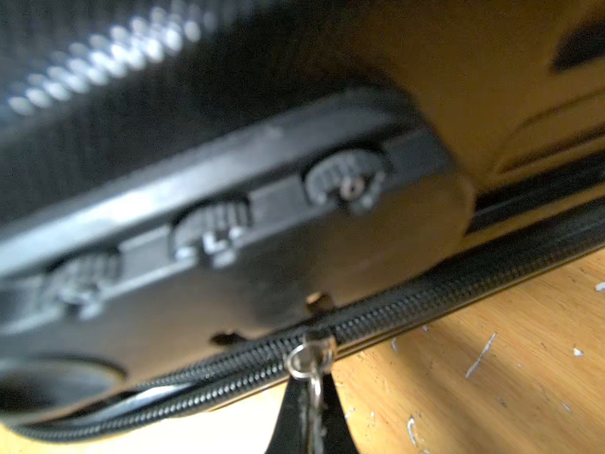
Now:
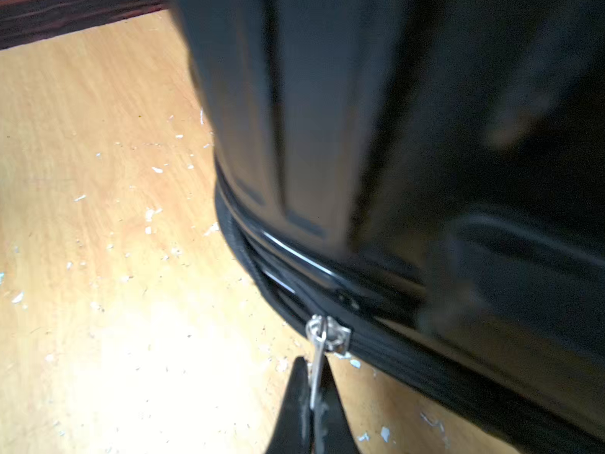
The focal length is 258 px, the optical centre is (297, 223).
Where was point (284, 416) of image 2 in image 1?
on the gripper
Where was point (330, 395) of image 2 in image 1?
on the gripper
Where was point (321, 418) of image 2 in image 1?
on the gripper
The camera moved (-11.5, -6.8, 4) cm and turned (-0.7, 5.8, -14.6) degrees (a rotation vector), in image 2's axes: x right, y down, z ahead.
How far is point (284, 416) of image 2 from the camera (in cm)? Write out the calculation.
Same point in image 1: it moves with the camera, so can't triangulate
Estimated depth ~ 7.0 cm
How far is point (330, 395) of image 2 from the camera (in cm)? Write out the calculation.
Same point in image 1: it moves with the camera, so can't triangulate
Estimated depth ~ 7.6 cm
